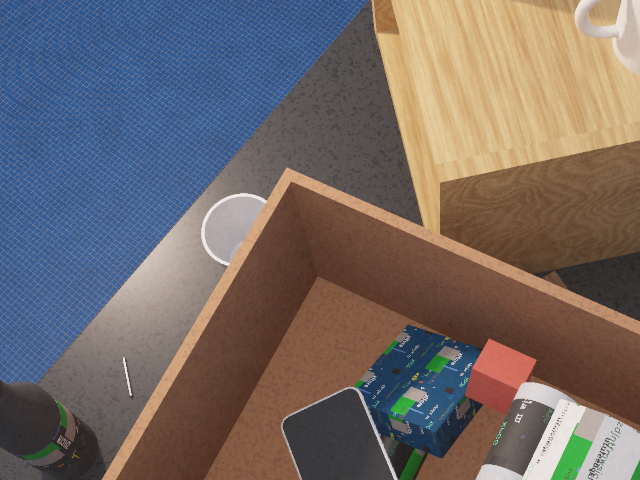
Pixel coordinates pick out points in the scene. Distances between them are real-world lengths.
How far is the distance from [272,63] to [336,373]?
1146mm

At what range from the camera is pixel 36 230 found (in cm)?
200.4

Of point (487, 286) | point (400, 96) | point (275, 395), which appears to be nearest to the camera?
point (487, 286)

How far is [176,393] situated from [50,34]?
1.484m

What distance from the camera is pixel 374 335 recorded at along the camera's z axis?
1070 millimetres

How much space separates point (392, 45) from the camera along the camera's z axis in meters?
1.185

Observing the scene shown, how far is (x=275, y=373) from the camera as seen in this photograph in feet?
3.492

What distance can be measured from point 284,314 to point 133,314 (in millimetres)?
167

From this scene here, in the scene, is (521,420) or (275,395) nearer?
(521,420)

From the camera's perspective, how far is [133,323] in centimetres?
110.4

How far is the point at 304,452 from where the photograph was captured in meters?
0.930

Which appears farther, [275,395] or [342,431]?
[275,395]

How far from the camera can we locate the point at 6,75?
214.9 centimetres

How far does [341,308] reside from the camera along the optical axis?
1084mm

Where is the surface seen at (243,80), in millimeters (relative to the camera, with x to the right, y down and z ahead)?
(-147, -308, 2088)

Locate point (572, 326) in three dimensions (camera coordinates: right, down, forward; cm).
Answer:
(20.4, 7.0, 87.5)

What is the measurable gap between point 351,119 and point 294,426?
1.239 feet

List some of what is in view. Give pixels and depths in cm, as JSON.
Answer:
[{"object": "box", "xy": [422, 390], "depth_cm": 93.0}]
